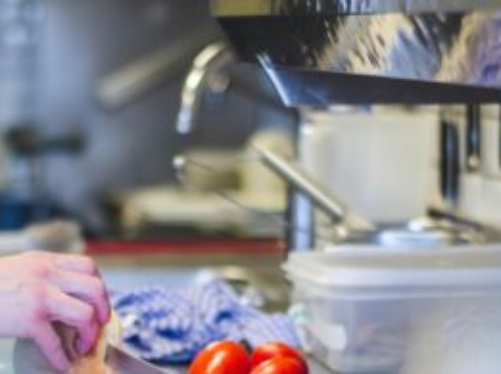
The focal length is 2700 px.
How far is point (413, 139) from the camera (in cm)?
334.6
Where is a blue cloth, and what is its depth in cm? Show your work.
Position in the image: (194, 321)
Edges: (121, 319), (294, 325)
Size in pixels = √((294 - 121)² + (325 - 319)²) = 173 px
True size ≈ 18.6 cm
Distance from the camera = focal length × true size / size in pixels = 2700 × 18.6 / 173 = 290.3 cm
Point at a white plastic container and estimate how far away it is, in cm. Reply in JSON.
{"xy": [402, 294], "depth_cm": 275.1}
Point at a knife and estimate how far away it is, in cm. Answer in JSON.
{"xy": [139, 369], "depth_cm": 263.1}
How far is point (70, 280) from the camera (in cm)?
243.8
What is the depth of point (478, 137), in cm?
333.2
